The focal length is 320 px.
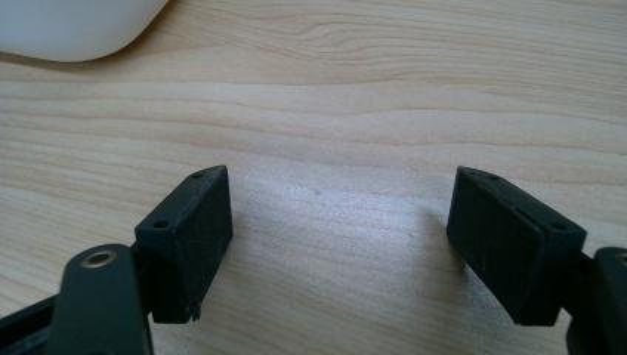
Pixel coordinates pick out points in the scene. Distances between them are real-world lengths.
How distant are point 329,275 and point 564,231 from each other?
0.060 m

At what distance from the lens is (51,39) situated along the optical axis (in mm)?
120

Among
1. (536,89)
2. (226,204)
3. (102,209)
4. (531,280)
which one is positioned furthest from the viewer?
(536,89)

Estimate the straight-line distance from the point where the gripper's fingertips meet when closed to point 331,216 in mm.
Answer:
9

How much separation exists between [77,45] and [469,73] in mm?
159

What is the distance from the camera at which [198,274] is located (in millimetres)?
70

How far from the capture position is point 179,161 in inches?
4.57

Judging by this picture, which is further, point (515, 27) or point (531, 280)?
point (515, 27)

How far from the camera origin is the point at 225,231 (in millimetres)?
91

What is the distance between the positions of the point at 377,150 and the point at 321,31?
0.224 feet

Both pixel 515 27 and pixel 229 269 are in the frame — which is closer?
pixel 229 269

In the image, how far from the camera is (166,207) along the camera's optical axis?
6.7 cm

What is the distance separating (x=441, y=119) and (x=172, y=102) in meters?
0.107

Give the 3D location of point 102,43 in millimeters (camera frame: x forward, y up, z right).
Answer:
(126, 53, -83)

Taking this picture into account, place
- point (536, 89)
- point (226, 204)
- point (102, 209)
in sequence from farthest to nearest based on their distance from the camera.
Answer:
point (536, 89), point (102, 209), point (226, 204)

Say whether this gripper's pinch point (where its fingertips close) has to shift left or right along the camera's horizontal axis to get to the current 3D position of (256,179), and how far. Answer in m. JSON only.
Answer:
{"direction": "left", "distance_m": 0.029}

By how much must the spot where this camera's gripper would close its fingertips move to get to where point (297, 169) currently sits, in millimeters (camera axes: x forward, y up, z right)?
(2, 9, -14)

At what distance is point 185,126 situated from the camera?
124mm

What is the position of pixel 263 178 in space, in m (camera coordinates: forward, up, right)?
(0.113, 0.000, -0.017)

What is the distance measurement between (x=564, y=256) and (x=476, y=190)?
23 millimetres

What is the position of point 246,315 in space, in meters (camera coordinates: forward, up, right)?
(0.092, -0.040, -0.019)

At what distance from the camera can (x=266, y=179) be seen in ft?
0.370

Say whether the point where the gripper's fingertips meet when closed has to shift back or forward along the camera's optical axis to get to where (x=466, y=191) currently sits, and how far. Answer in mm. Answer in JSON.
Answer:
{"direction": "back", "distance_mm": 29}

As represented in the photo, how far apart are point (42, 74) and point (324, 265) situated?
0.144 meters

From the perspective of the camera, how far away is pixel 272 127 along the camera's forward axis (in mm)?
123

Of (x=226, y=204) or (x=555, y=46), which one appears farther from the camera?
(x=555, y=46)

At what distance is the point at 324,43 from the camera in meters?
0.145
